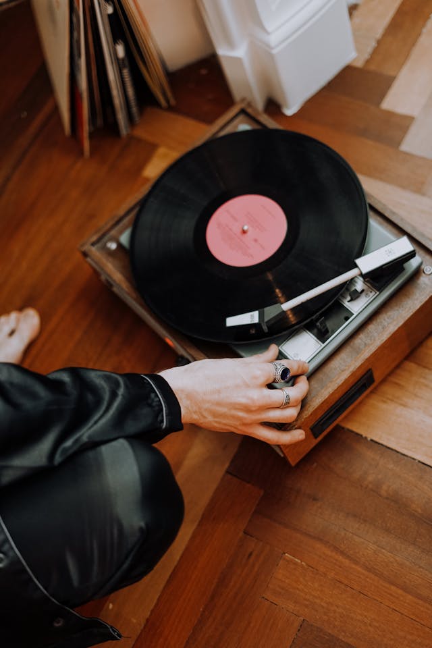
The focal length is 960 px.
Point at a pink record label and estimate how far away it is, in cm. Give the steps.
Location: (246, 230)
Endpoints: (208, 248), (283, 212)
Size in pixels = sqrt((283 - 208)^2 + (248 - 212)^2) = 83 px
True size: about 10.0 cm
Depth = focal length * true size / size in pixels = 960 * 10.0 / 83 = 115.7 cm
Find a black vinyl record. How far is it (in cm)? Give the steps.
Location: (248, 232)
Endpoints: (138, 289), (355, 175)
Size in pixels = sqrt((355 - 138)^2 + (289 - 175)^2) = 245 px
True size: about 29.5 cm
Depth = focal length * true size / size in pixels = 960 * 29.5 / 245 = 115.6 cm
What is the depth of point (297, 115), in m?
1.415
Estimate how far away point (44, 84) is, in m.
1.570
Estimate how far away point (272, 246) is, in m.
1.140
